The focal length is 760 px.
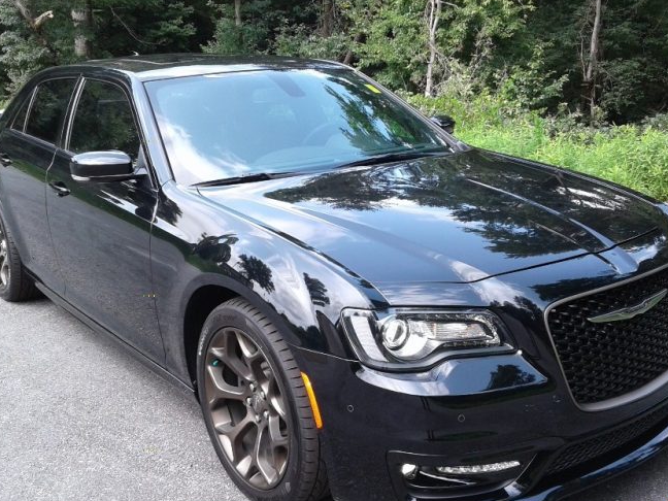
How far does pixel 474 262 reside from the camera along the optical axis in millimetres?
2597

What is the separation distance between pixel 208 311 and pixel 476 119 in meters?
10.7

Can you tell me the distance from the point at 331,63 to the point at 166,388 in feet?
7.08

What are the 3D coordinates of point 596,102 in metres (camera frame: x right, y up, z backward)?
(8.75, 4.93, -25.27)

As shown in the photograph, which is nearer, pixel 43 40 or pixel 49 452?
pixel 49 452

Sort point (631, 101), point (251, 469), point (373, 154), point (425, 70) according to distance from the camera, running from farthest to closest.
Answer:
1. point (631, 101)
2. point (425, 70)
3. point (373, 154)
4. point (251, 469)

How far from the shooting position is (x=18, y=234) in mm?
5046

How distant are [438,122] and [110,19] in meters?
30.0

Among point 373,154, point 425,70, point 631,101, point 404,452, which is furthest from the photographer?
point 631,101

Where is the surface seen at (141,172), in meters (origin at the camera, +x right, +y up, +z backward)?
(-0.89, 0.36, -3.54)

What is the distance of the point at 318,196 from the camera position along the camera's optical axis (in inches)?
126

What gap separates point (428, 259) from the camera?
262 cm

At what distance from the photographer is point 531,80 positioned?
2056 centimetres

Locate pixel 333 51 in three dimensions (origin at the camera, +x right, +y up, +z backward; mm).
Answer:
(-17, 7174, -27424)

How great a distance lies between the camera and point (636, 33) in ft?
81.9

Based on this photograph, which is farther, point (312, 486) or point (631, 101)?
point (631, 101)

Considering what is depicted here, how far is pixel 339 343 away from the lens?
2474 millimetres

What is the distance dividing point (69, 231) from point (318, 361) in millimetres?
2178

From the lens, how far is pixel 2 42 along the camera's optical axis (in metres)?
28.3

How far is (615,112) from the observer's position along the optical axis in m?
25.2

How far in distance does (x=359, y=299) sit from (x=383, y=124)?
185cm

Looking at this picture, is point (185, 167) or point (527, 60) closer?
point (185, 167)

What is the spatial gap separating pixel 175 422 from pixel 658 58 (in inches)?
995
